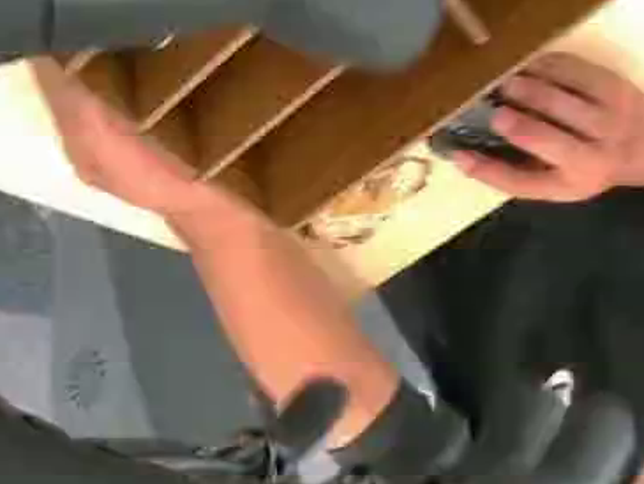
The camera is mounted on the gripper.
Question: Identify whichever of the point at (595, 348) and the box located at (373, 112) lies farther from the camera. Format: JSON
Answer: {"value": "point at (595, 348)"}

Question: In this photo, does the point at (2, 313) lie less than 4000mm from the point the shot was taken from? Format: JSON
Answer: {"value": true}

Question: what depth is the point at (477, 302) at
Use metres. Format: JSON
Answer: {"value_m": 0.743}

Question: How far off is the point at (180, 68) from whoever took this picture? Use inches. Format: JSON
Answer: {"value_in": 9.3}

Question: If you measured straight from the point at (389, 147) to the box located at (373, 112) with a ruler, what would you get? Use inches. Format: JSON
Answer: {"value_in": 0.6}

